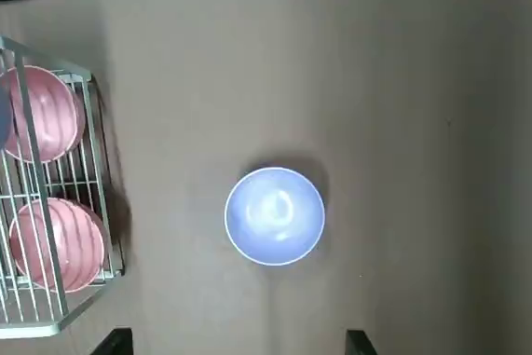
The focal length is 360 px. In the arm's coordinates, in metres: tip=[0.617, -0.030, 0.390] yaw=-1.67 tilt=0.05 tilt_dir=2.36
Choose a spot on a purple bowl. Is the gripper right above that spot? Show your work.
Purple bowl: at (275, 216)
Where the gripper would land: (267, 210)
Error right in the image: about 0.011 m
Error up in the image: about -0.009 m
Image right, in the arm's axes = (cos(yaw), sin(yaw)) = (cos(-1.67), sin(-1.67)) = (-0.099, -0.995)
Image up, in the arm's axes = (-sin(yaw), cos(yaw)) = (0.995, -0.099)
Move = error right * image right + error up * image up = 0.011 * (-0.099, -0.995) + (-0.009) * (0.995, -0.099) = (-0.010, -0.010) m
Goal = tip + move = (0.617, -0.030) + (-0.010, -0.010) = (0.607, -0.040) m
Length of the move = sqrt((-0.010)^2 + (-0.010)^2) = 0.014 m
Lined up (within 0.02 m)? 0.014 < 0.02, so yes
